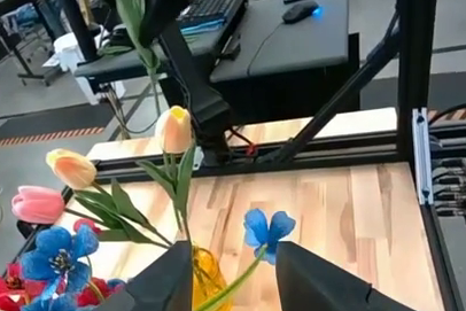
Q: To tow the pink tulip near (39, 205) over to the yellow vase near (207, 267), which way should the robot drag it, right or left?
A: Right
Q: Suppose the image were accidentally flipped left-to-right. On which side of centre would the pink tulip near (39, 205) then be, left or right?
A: Right
